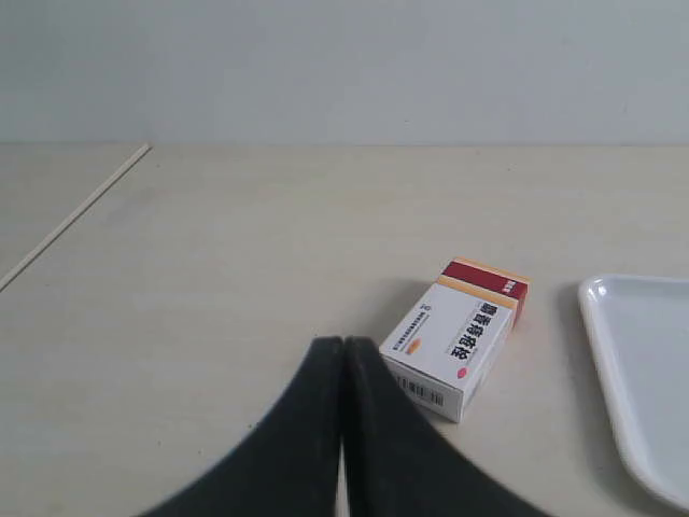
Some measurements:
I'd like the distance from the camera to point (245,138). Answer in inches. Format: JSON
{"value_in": 27.8}
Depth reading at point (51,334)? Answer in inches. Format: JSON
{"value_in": 16.1}
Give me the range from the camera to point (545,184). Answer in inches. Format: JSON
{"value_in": 22.4}
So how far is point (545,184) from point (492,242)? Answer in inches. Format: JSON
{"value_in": 5.2}
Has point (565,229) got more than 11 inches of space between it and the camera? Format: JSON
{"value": true}
